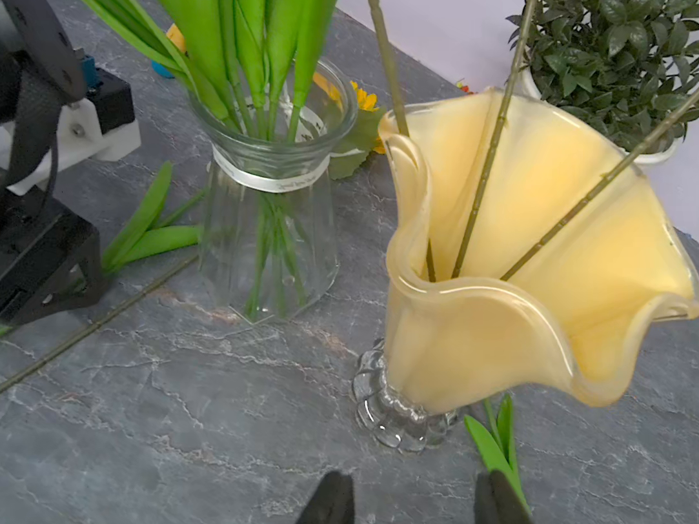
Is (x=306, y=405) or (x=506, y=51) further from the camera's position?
(x=506, y=51)

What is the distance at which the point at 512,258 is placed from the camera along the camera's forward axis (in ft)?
0.81

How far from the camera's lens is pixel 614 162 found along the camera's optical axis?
0.20 meters

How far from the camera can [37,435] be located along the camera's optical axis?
310 millimetres

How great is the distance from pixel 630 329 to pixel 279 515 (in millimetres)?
253

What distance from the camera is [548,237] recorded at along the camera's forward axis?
226 millimetres

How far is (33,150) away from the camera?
0.20 m

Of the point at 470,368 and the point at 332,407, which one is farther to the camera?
the point at 332,407

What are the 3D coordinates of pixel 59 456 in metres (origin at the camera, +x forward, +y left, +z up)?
(0.305, 0.178, -0.114)

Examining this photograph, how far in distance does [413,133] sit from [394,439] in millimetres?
228

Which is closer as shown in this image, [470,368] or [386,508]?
[470,368]

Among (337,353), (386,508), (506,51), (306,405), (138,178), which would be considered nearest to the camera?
(386,508)

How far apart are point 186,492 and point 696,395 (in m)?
0.47

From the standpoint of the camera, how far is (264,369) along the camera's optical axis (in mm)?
353

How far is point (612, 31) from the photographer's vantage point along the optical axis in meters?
0.32

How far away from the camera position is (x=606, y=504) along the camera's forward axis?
0.33 metres

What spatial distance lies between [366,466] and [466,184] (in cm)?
20.9

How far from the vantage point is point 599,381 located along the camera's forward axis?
0.14 metres

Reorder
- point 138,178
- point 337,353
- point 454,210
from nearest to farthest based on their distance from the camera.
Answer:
point 454,210 → point 337,353 → point 138,178

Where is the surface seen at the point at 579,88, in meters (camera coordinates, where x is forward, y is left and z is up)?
(0.354, -0.203, 0.142)

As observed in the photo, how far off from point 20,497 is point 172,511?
0.08m

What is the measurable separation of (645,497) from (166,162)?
19.37 inches

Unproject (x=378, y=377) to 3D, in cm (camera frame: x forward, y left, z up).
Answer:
(35.9, -2.7, -8.8)
